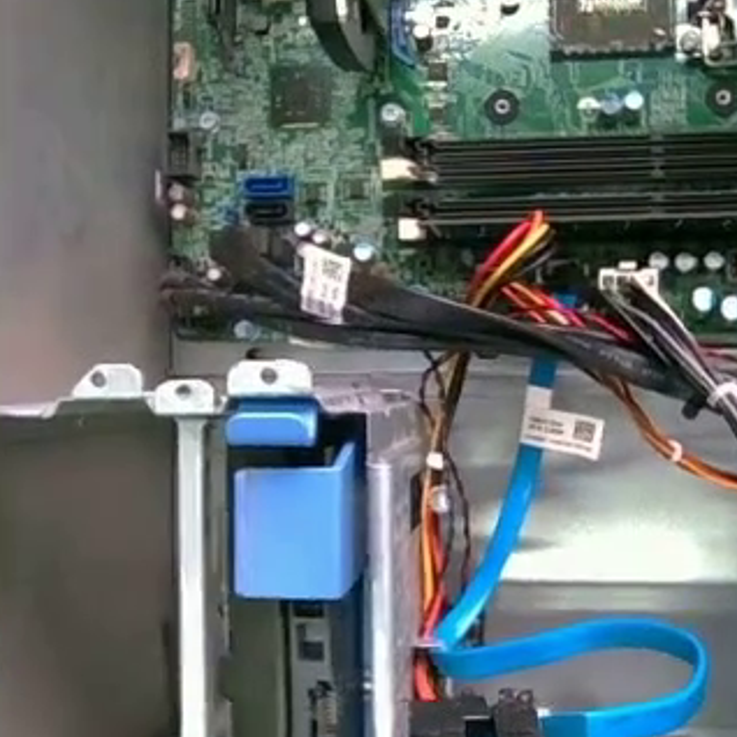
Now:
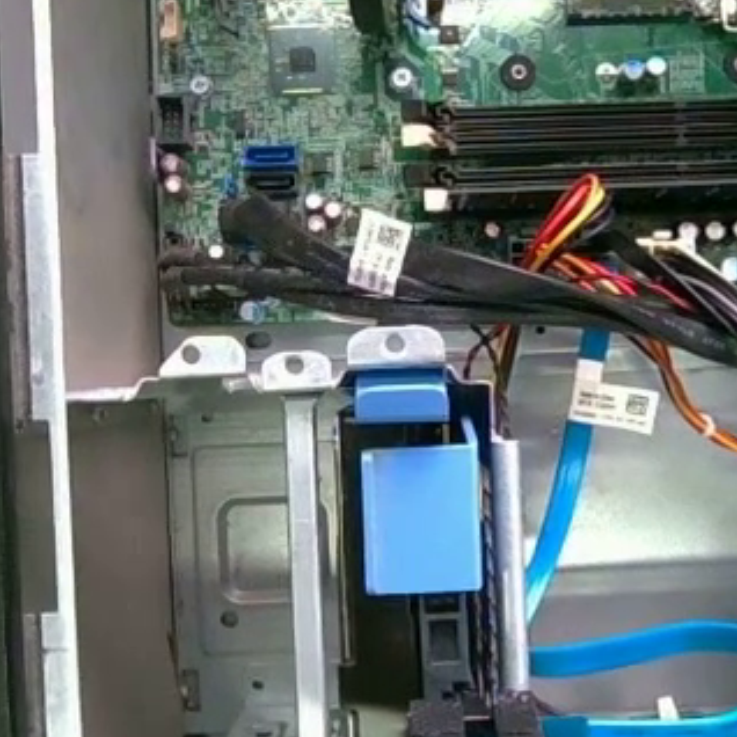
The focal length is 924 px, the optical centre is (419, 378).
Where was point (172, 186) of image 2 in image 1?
[177, 214]
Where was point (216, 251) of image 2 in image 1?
[215, 273]
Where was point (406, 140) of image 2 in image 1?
[386, 173]
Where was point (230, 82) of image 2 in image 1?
[235, 117]
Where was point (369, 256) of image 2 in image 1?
[317, 286]
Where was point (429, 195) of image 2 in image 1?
[403, 225]
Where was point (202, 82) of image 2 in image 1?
[210, 117]
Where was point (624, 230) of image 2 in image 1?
[590, 261]
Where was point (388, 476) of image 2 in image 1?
[258, 493]
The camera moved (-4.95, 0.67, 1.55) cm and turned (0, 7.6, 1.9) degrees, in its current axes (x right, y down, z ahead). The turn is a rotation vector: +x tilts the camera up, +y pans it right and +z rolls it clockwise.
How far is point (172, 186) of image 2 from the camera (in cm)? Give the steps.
In image 1: (177, 214)
Lens distortion: small
With the camera's turn undone = (177, 214) rotated by (0, -7.6, -1.9) degrees = (35, 217)
Disparity in x = 35 − 172 = -137 px
Pixels from centre = 35 − 419 = -384 px
Depth = (focal length × move right − pixels from centre × move ahead) / disparity = (924 × (-4.95) − (-384) × 1.55) / (-137) = (-4573.8 − (-595.2)) / (-137) = -3978.6 / (-137) = 29.0 cm
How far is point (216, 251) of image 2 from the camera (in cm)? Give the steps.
In image 1: (215, 273)
Lens distortion: small
With the camera's turn undone = (215, 273) rotated by (0, -7.6, -1.9) degrees = (78, 278)
Disparity in x = 78 − 216 = -138 px
Pixels from centre = 78 − 419 = -341 px
Depth = (focal length × move right − pixels from centre × move ahead) / disparity = (924 × (-4.95) − (-341) × 1.55) / (-138) = (-4573.8 − (-528.55)) / (-138) = -4045.25 / (-138) = 29.3 cm
